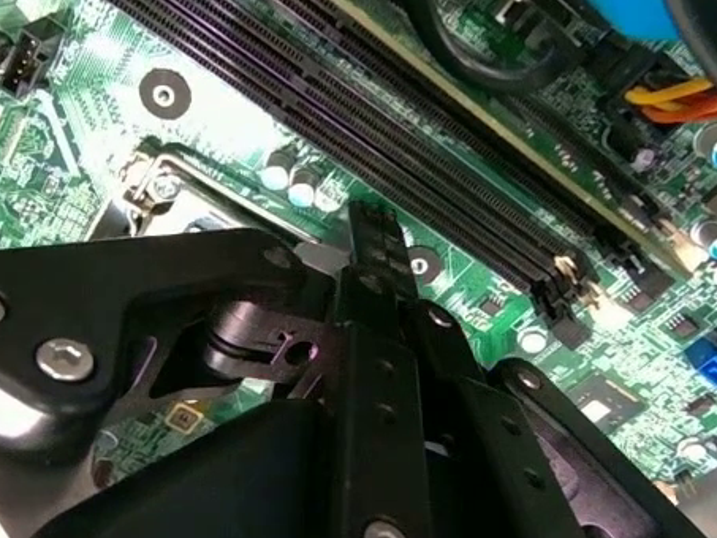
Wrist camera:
Comparing the spot at 18,49 and the spot at 94,314, the more distant object is the spot at 18,49.
From the camera's viewpoint, the closer of the spot at 412,503 and the spot at 439,79 is the spot at 412,503.
The spot at 322,257 appears at a camera distance of fourteen centimetres.
Going straight from the spot at 412,503 to the spot at 94,314 covers five centimetres.
